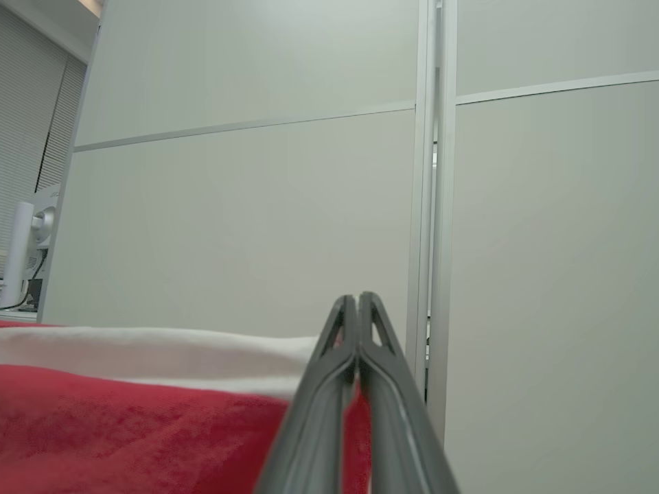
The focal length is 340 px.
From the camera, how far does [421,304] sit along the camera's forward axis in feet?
1.794

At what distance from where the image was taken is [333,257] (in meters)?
0.624

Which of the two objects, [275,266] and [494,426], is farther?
[275,266]

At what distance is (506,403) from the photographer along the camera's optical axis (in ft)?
1.572

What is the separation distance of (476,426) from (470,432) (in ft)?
0.046

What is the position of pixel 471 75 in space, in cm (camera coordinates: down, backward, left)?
(-29.3, -58.0, -24.2)

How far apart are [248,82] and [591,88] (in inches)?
25.13

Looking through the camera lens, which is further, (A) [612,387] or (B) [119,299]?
(B) [119,299]

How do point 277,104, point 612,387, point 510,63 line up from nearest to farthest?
point 612,387 → point 510,63 → point 277,104

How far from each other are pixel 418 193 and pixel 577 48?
33.0 centimetres

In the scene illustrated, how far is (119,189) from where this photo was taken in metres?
0.851

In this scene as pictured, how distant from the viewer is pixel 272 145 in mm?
713

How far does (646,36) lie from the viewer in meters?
0.476

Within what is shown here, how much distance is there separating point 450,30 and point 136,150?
2.396ft

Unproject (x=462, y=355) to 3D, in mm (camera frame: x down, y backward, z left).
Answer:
(173, -513, -211)

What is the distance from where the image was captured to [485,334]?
506mm

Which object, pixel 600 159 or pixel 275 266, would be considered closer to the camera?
pixel 600 159

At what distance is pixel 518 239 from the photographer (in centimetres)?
50.9

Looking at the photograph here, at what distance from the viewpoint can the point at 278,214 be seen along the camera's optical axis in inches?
26.83

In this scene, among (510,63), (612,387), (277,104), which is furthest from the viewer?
(277,104)

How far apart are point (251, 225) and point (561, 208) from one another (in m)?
0.549

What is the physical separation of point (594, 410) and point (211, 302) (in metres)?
0.689

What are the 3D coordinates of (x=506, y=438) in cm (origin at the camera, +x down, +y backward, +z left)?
(29.0, -47.1, -26.8)
